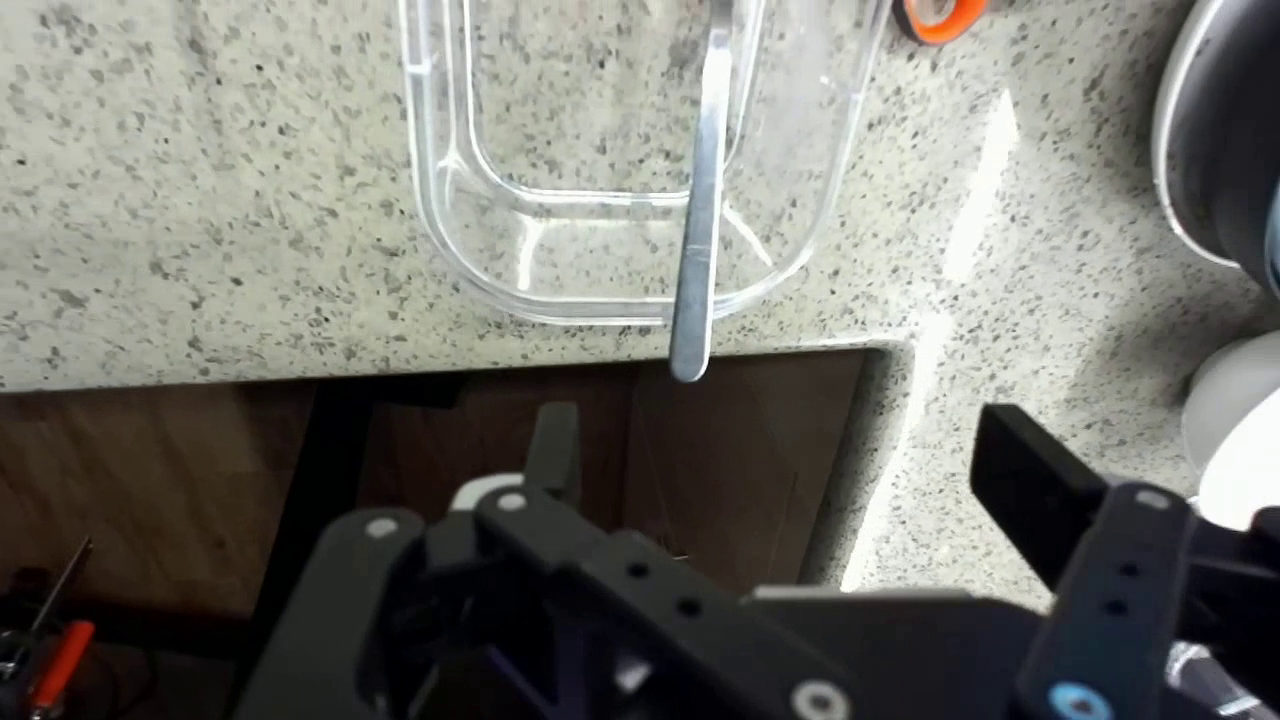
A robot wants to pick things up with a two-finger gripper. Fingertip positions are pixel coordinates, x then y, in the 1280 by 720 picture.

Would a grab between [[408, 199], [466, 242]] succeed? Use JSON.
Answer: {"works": false, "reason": "slips"}

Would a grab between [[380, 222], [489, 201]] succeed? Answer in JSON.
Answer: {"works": true}

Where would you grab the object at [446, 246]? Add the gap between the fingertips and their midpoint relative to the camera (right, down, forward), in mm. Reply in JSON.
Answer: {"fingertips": [[396, 220], [473, 204]], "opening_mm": 29, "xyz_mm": [-77, -55, 269]}

